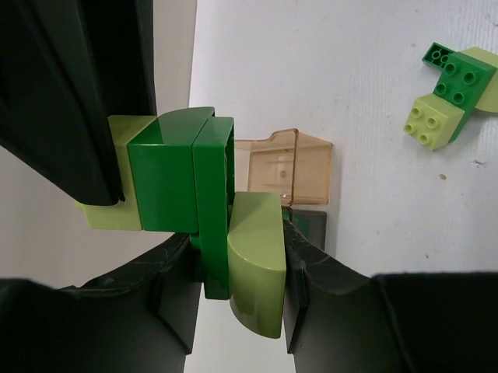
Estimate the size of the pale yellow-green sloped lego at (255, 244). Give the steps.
True size ≈ 5.6 cm
Edge pixels: (254, 192), (259, 334)
Apparent size = √((259 - 254)² + (334 - 192)²) = 142 px
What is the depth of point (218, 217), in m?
0.101
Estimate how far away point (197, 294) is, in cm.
12.1
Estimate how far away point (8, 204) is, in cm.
45.9
